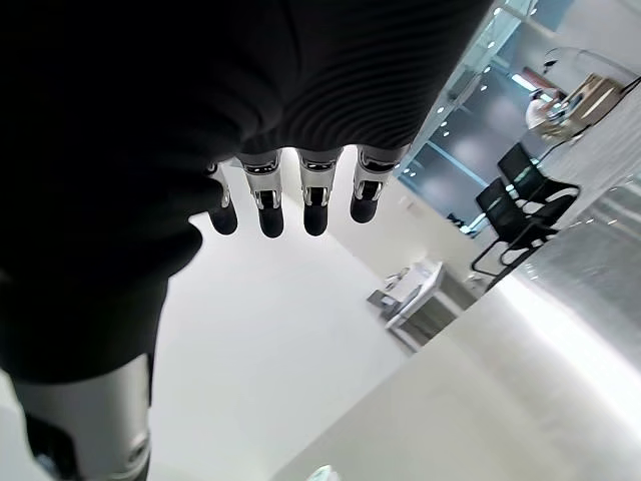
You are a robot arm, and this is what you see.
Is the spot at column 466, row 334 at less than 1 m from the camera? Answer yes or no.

yes

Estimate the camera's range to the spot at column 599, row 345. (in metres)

Maybe 0.281 m.

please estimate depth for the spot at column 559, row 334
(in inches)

Looks like 13.6 in.

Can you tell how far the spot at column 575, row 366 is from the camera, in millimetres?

285 mm or so.

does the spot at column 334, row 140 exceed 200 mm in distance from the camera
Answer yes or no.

no

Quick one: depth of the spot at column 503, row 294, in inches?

23.1 in, roughly.

